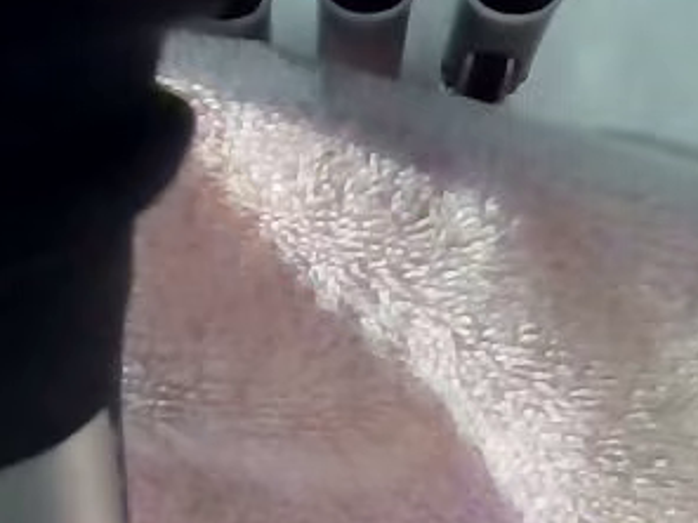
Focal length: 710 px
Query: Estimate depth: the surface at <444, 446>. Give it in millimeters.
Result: 124
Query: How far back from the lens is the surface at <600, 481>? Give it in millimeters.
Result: 132
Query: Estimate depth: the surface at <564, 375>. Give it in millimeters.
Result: 127
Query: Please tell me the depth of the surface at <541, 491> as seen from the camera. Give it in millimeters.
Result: 130
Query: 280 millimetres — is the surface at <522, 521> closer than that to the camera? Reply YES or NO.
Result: YES
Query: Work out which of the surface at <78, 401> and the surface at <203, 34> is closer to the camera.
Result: surface at <78, 401>
